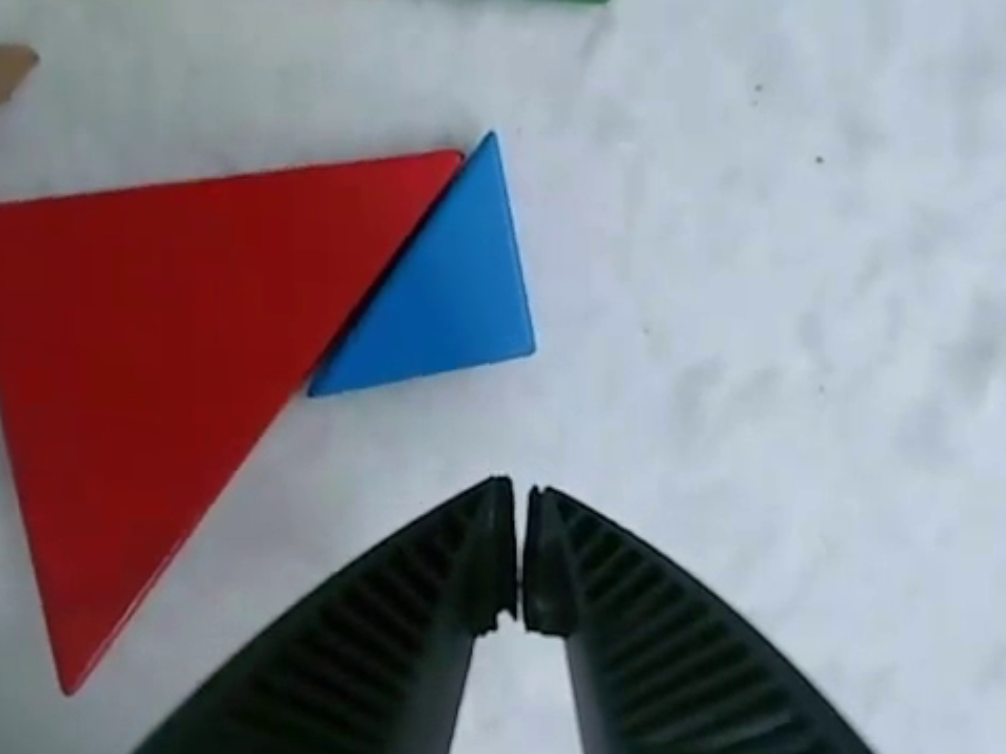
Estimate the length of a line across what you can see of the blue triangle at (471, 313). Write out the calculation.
True span ≈ 3.3 cm
Endpoints: (396, 261), (529, 354)
Apparent span = √((529 - 396)² + (354 - 261)²) = 162 px
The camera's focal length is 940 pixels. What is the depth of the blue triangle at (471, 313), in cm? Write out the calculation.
Distance from the camera = focal length × true span / apparent span = 940 × 3.3 / 162 = 19.1 cm
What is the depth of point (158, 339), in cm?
18.0
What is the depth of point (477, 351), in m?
0.196
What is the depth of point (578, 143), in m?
0.214
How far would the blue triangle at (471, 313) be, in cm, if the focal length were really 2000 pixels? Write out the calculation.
Distance from the camera = focal length × true span / apparent span = 2000 × 3.3 / 162 = 40.7 cm
